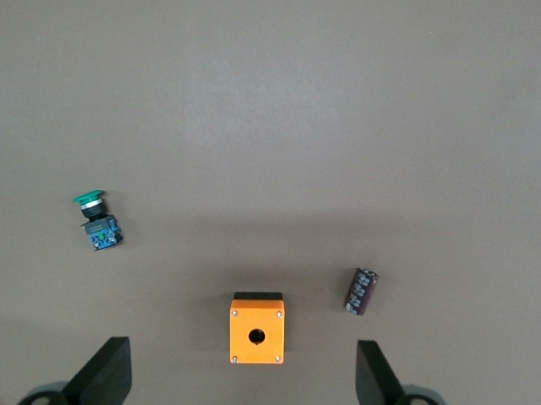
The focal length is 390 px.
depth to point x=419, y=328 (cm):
57.1
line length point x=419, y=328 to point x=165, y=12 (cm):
57.3
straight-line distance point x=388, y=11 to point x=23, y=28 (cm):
48.3
